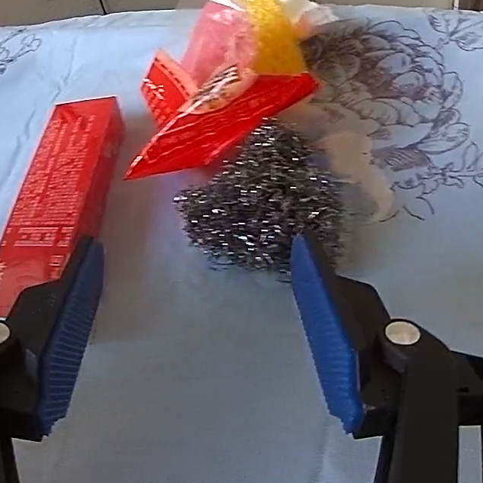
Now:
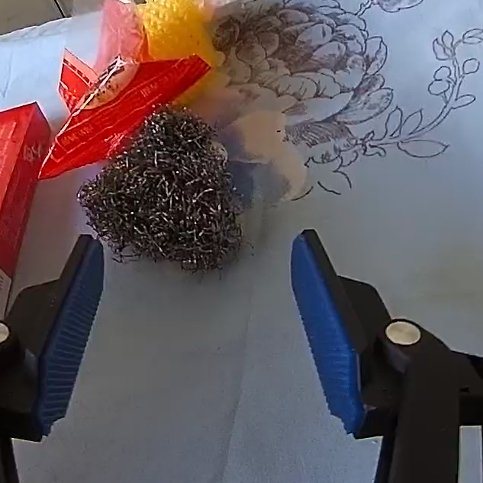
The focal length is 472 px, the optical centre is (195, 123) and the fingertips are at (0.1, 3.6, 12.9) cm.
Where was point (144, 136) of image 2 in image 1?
[257, 147]
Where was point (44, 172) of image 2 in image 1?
[134, 172]
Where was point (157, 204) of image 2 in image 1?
[270, 216]
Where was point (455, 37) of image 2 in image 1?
out of view
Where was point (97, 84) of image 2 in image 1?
[207, 90]
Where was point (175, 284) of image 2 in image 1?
[267, 295]
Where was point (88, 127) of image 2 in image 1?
[191, 131]
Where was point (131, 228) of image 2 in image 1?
[237, 238]
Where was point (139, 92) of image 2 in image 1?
[247, 103]
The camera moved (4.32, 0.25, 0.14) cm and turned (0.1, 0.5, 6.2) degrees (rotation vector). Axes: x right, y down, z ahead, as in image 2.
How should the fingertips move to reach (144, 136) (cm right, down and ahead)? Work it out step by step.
In image 1: (257, 147)
Lens distortion: small
With the camera's turn undone = (257, 147) rotated by (-0.1, -0.5, -6.2) degrees = (255, 141)
Shift in x = 255 − 144 = 111 px
Pixels from centre = 255 − 195 = 60 px
Depth = (focal length × move right − pixels from centre × move ahead) / shift = (472 × 4.32 − 60 × 0.14) / 111 = (2039.04 − 8.4) / 111 = 2030.64 / 111 = 18.3 cm
Right of the camera = (x − centre x) × depth / focal length = (144 − 195) × 18.3 / 472 = -2.0 cm
Down from the camera = (y − centre y) × depth / focal length = (136 − 123) × 18.3 / 472 = 0.5 cm
From the fingertips = (right, down, depth) − fingertips = (-2.0, 0.5, 18.3) − (0.1, 3.6, 12.9) = (-2.1, -3.1, 5.4) cm
If I closed now, would that point be between the fingertips? no
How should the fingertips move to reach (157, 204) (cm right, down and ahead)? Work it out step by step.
In image 1: (270, 216)
Lens distortion: small
With the camera's turn undone = (270, 216) rotated by (-0.1, -0.5, -6.2) degrees = (275, 208)
Shift in x = 275 − 157 = 118 px
Pixels from centre = 275 − 195 = 80 px
Depth = (focal length × move right − pixels from centre × move ahead) / shift = (472 × 4.32 − 80 × 0.14) / 118 = (2039.04 − 11.2) / 118 = 2027.84 / 118 = 17.2 cm
Right of the camera = (x − centre x) × depth / focal length = (157 − 195) × 17.2 / 472 = -1.4 cm
Down from the camera = (y − centre y) × depth / focal length = (204 − 123) × 17.2 / 472 = 3.0 cm
From the fingertips = (right, down, depth) − fingertips = (-1.4, 3.0, 17.2) − (0.1, 3.6, 12.9) = (-1.5, -0.6, 4.3) cm
If I closed now, would that point be between the fingertips? no
